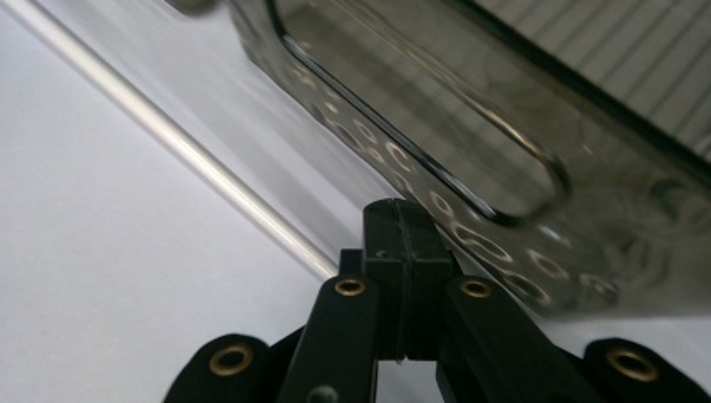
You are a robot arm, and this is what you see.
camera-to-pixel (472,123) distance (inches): 5.2
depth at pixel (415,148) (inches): 3.7
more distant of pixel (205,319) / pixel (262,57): pixel (262,57)
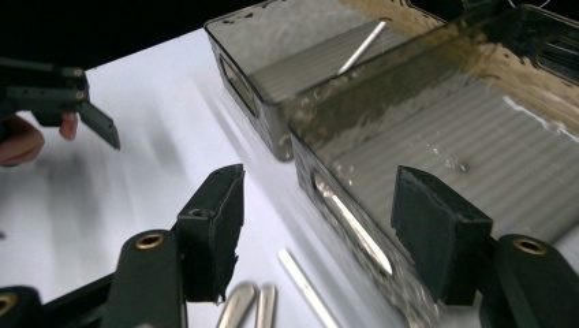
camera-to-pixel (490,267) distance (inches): 2.6
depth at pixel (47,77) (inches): 9.3
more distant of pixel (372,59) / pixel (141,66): pixel (141,66)
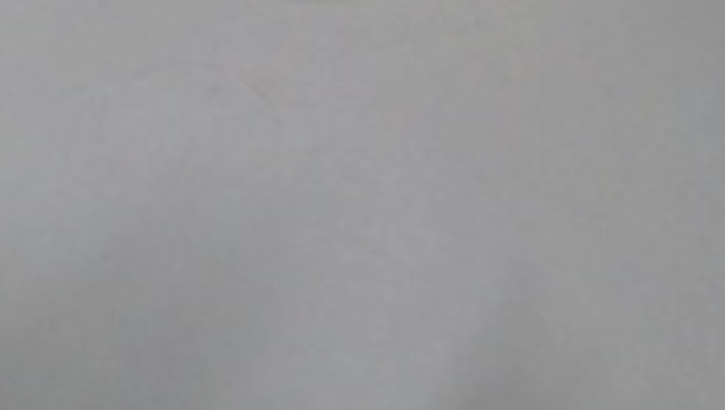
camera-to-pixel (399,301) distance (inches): 6.8
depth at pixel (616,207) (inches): 7.8
